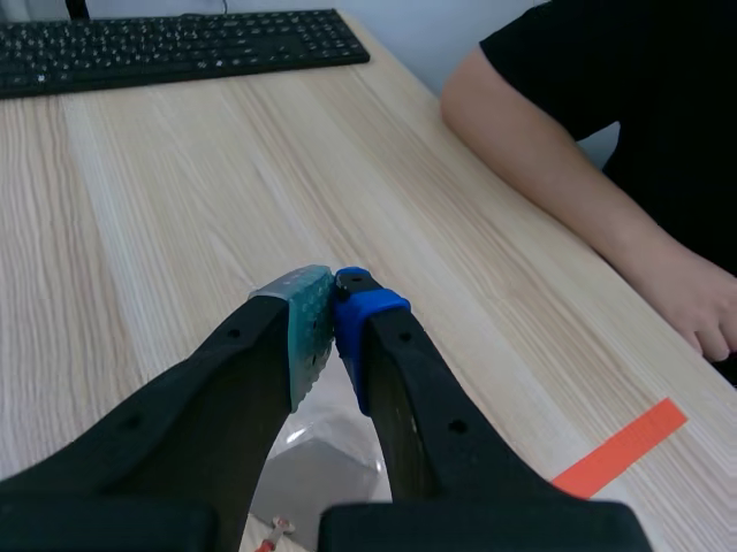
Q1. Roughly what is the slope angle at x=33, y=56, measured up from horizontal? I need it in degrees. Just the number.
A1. 0

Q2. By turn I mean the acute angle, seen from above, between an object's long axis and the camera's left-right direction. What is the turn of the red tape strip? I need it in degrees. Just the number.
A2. 29

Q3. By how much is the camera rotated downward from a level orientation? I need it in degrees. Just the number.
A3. 51

